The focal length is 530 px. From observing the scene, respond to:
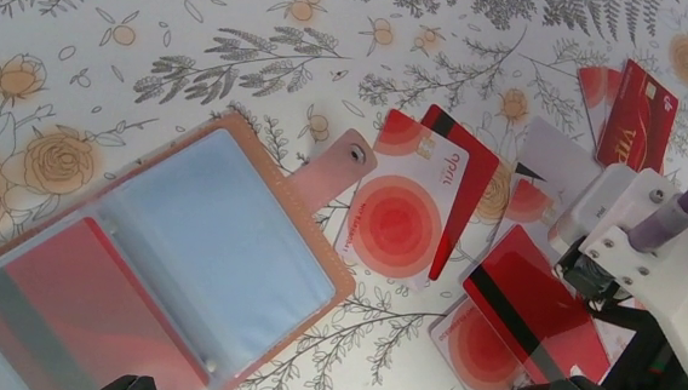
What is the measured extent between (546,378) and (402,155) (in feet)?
0.495

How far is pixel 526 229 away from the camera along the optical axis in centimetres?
30.4

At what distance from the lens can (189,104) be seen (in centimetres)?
24.6

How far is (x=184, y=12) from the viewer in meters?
0.253

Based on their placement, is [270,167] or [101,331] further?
[270,167]

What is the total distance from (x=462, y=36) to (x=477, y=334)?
0.172 meters

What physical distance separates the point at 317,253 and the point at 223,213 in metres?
0.050

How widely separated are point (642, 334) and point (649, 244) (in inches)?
2.03

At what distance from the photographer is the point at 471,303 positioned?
0.927 feet

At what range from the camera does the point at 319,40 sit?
0.277m

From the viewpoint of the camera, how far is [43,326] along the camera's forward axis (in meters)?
0.199

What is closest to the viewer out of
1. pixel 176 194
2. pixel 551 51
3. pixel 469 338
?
pixel 176 194

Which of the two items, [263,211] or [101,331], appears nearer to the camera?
[101,331]

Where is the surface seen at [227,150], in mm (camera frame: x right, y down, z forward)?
(-53, -20, 240)

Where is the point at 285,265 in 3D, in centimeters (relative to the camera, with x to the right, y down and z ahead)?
(-2.7, 3.3, 24.1)

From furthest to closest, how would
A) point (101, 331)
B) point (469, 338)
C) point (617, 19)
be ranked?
point (617, 19) → point (469, 338) → point (101, 331)

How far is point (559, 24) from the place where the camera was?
1.132 feet

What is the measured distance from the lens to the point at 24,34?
0.739 ft

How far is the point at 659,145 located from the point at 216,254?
1.012 ft

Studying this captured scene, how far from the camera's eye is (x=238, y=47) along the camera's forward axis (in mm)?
260

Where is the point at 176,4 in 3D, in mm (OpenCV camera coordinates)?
(-80, -90, 252)

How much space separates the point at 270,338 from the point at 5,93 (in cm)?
15.2

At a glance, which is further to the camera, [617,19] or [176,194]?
[617,19]
